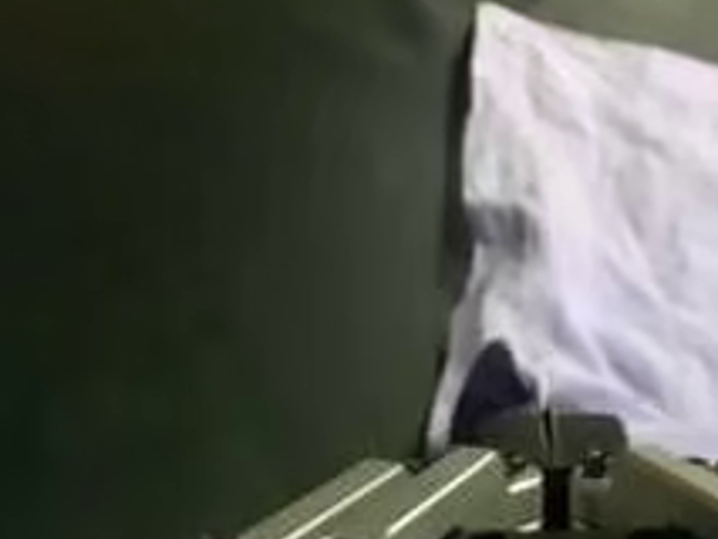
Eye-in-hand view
Prompt: What distance is the spot at <220, 62> from the camera at? In cm, please.
Response: 40.4 cm.

Prompt: Give me the depth of the spot at <605, 72>. In cm, please.
Response: 42.9 cm.

Prompt: How far into the scene is the spot at <605, 355>, counting from the camera? In cm, please.
Response: 29.3 cm.

Prompt: Less than 10 cm from the camera: is that where the spot at <139, 163> is?
Response: No.

Prompt: From this vantage point, how far off is the spot at <534, 207>? In cm, please.
Response: 34.1 cm.

Prompt: Report the point-to-point distance between the spot at <699, 217> and the spot at <605, 355>. In cm, please.
Response: 9.0 cm.

